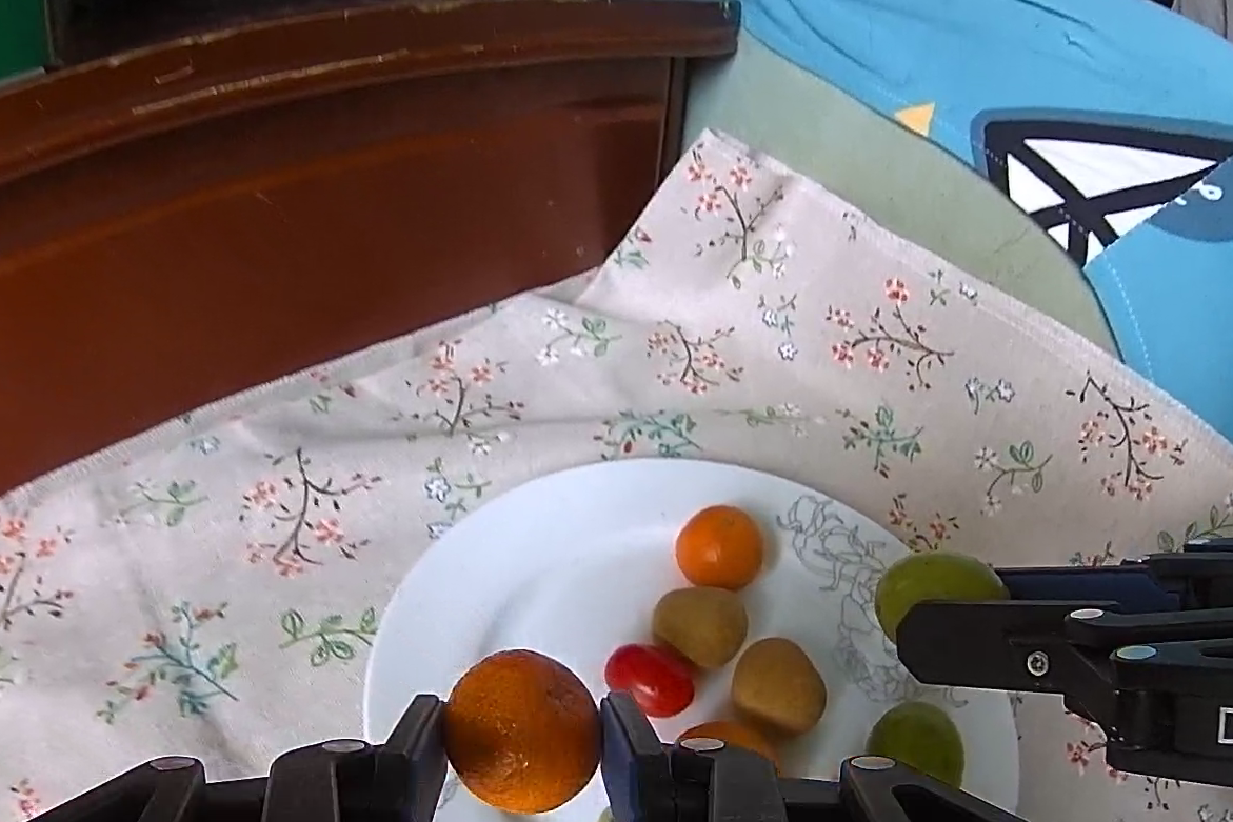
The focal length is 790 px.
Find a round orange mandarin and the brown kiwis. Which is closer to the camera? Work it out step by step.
Round orange mandarin: pixel (523, 730), depth ≈ 13.8 cm
Brown kiwis: pixel (699, 625), depth ≈ 22.6 cm
Compare the depths: 13.8 < 22.6
Closer to the camera: round orange mandarin
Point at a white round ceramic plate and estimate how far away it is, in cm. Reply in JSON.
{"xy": [529, 555], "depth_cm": 26.3}
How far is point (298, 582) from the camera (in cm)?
26.0
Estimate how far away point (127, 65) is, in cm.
18.8
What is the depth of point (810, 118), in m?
0.32
